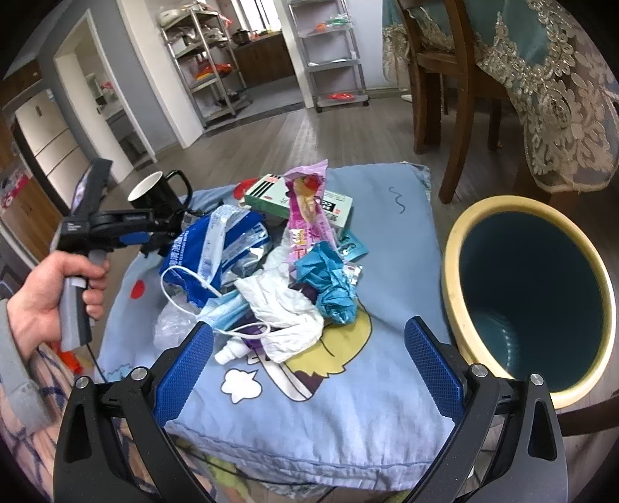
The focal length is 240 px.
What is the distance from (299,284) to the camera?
21.9 centimetres

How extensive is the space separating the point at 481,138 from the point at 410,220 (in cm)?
97.5

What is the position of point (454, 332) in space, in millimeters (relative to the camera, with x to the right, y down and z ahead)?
(121, 64, 165)

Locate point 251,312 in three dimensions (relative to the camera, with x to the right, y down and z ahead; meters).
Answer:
(-0.055, 0.053, 0.215)

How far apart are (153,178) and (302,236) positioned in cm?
32.8

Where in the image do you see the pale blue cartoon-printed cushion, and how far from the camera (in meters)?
(341, 371), 0.193 meters

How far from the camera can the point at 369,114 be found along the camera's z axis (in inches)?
45.15

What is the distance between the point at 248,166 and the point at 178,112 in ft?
4.33

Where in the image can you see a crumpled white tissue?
(286, 305)

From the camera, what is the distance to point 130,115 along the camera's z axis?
142.6 centimetres

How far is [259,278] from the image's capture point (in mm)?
212

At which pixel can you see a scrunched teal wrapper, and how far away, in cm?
(329,282), 20.8 cm

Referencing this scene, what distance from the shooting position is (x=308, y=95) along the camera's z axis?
1396 millimetres

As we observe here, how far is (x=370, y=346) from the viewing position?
0.661 feet

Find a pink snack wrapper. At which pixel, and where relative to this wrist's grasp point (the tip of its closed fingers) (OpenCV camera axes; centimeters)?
(305, 216), offset (-0.6, -7.8, 12.3)

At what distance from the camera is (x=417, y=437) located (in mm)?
135

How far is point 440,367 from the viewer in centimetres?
7.1

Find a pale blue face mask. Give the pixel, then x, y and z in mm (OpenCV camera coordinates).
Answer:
[224,309], at (-79, 50, 207)

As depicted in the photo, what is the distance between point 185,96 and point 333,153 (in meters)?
1.79

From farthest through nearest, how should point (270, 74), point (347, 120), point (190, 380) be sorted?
point (270, 74), point (347, 120), point (190, 380)

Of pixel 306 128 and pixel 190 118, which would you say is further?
pixel 190 118

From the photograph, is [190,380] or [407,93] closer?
[190,380]
